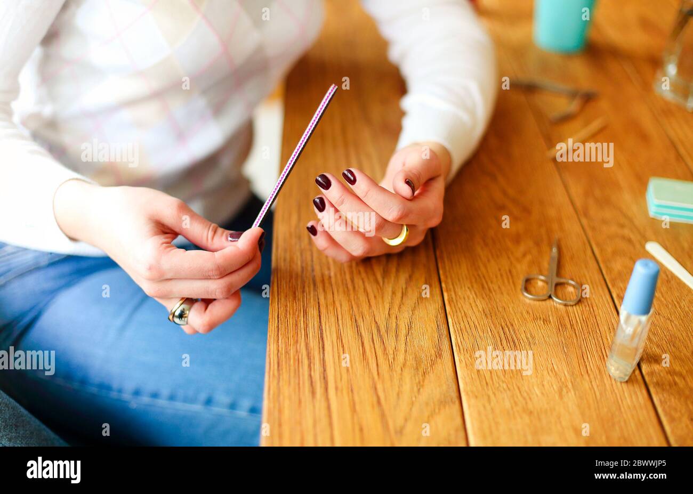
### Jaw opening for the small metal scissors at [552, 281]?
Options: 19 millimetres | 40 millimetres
40 millimetres

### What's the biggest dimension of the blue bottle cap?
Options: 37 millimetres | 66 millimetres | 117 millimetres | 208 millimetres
37 millimetres

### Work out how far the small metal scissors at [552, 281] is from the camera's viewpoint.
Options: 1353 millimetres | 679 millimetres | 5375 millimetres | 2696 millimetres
679 millimetres

